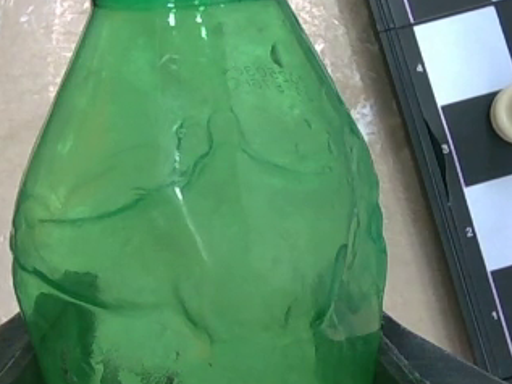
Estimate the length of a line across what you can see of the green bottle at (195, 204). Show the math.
Real size ≈ 5.3 cm
Edges: (16, 204), (378, 204)
Size in the image = 378 - 16 = 362 px
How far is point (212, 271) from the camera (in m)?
0.079
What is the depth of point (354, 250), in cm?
8.9
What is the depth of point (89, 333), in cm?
8.6
